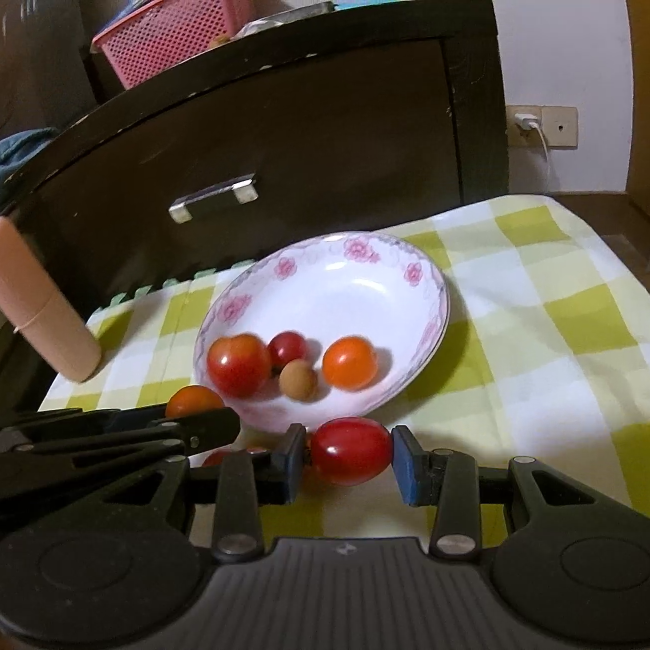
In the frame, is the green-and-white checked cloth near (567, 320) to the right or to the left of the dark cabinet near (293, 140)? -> right
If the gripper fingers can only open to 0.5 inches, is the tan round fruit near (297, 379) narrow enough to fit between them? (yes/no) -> no
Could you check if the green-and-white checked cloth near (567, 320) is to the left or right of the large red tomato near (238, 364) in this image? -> right
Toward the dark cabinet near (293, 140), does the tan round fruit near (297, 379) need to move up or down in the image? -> up
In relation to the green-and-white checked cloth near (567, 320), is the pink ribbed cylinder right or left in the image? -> left
